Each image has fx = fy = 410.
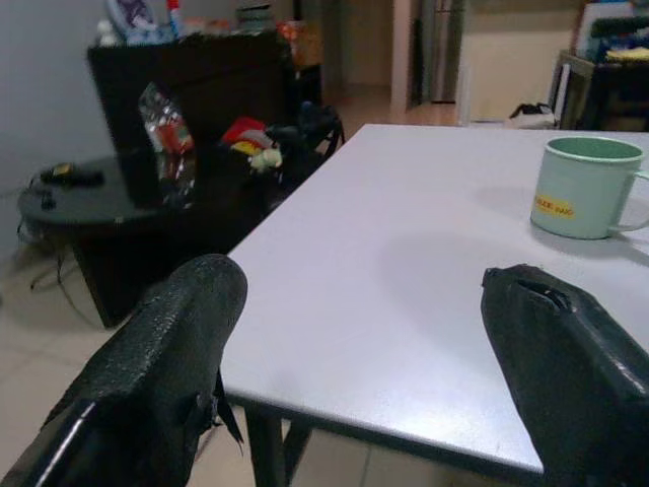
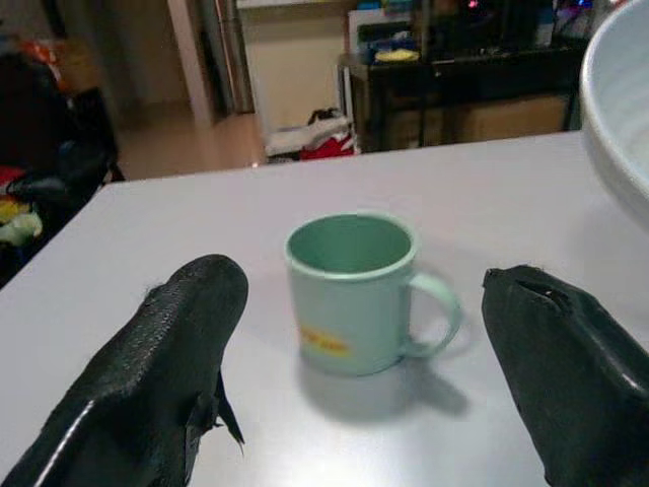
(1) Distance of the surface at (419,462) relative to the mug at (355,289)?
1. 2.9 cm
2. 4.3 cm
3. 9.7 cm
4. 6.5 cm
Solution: 3. 9.7 cm
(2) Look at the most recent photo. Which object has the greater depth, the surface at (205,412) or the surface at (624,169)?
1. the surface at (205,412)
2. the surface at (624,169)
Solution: 2. the surface at (624,169)
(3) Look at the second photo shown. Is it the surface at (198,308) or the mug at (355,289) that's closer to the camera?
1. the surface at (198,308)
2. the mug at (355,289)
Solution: 1. the surface at (198,308)
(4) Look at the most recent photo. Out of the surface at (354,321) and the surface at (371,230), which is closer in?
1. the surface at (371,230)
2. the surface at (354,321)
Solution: 2. the surface at (354,321)
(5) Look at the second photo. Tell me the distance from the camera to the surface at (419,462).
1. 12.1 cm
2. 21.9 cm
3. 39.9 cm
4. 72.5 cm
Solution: 2. 21.9 cm
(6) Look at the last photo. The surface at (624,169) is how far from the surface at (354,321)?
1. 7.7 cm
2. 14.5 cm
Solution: 2. 14.5 cm
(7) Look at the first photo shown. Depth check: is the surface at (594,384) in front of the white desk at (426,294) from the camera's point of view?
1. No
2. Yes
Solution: 2. Yes
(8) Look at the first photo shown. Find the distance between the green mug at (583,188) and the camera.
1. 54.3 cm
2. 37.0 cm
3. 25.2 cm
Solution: 2. 37.0 cm
